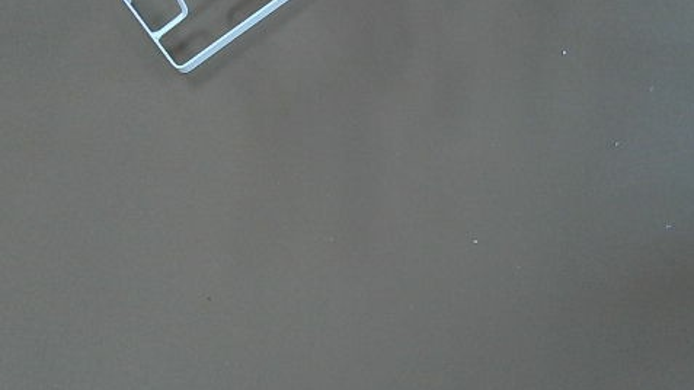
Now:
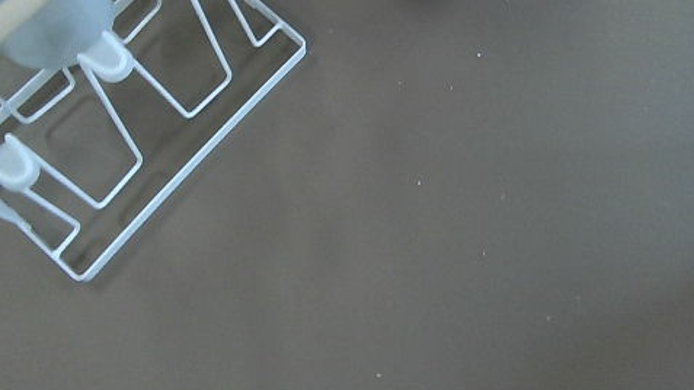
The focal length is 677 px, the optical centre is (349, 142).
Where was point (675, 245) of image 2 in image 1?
out of view
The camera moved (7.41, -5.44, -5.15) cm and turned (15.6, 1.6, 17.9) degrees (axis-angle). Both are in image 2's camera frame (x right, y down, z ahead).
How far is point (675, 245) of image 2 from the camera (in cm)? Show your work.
Match in image 1: out of view, so can't triangulate
Depth ~ 49.1 cm
